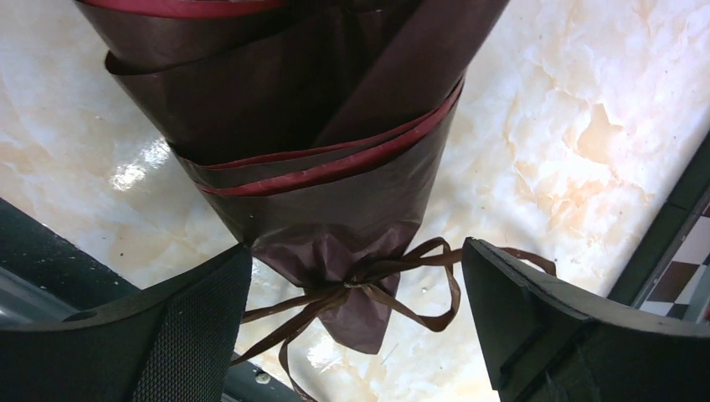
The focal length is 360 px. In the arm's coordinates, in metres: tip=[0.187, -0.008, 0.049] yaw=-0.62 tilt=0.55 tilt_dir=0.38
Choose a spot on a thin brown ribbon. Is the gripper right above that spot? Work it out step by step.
Thin brown ribbon: at (324, 299)
Where the gripper would land: (359, 246)
Error right in the picture ≈ -0.013 m
Error up in the picture ≈ -0.031 m
Picture right, in the arm's axes = (cos(yaw), sin(yaw)) = (cos(-0.62), sin(-0.62)) = (0.814, -0.581)
Picture up, in the arm's axes = (-sin(yaw), cos(yaw)) = (0.581, 0.814)
Move = error right × picture right + error up × picture up = -0.013 × (0.814, -0.581) + (-0.031) × (0.581, 0.814) = (-0.029, -0.018) m
Goal = tip + move = (0.187, -0.008) + (-0.029, -0.018) = (0.158, -0.026) m
Length of the move = √((-0.029)² + (-0.018)²) = 0.034 m
Lined up (within 0.02 m)? 0.034 ≥ 0.02, so no
